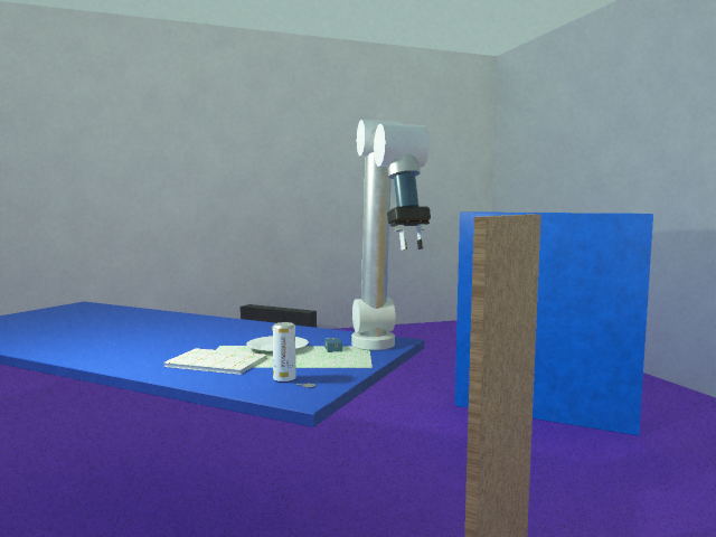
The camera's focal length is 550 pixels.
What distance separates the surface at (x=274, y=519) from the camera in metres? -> roughly 1.88 m
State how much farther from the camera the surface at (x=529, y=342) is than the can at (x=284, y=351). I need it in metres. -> roughly 0.19 m
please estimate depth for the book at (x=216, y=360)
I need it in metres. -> roughly 1.41 m
